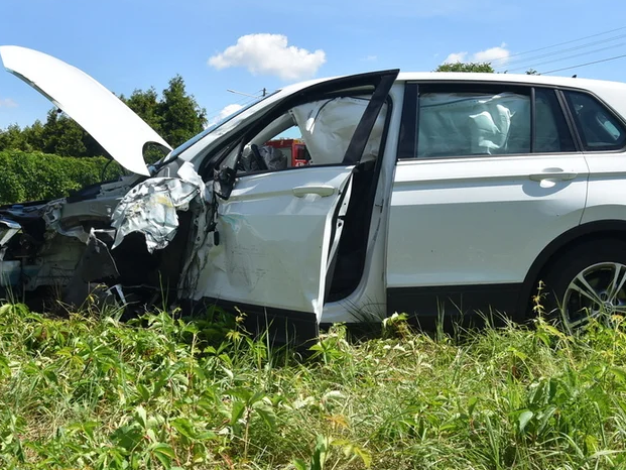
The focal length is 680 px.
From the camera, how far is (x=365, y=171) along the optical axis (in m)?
3.99

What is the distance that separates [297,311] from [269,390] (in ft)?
1.85

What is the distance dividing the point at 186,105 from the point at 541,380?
37.7 m

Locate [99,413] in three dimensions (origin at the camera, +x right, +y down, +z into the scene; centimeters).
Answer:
(-88, 74, 288)

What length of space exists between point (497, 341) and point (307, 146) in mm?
1779

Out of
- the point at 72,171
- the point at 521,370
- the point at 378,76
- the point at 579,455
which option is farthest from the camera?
the point at 72,171

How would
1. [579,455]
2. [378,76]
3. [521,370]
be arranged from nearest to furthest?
[579,455] < [521,370] < [378,76]

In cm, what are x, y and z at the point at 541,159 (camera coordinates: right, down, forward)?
(129, -42, 376)

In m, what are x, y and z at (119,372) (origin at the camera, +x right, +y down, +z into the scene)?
(-0.83, 0.59, 2.98)

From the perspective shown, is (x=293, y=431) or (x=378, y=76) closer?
(x=293, y=431)

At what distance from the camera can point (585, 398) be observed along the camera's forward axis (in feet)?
7.82

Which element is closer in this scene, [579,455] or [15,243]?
[579,455]

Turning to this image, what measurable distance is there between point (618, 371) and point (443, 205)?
1346 millimetres

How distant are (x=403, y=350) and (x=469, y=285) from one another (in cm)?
58

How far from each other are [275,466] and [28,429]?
103cm

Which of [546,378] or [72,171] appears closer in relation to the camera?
[546,378]

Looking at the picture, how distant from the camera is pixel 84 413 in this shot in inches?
109

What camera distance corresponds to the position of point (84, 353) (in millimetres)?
3232

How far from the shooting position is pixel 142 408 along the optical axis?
2.33 m

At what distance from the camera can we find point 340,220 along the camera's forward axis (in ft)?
12.2

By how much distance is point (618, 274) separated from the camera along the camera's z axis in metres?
3.73

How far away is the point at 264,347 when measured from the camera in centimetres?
337

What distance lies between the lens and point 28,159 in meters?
26.1
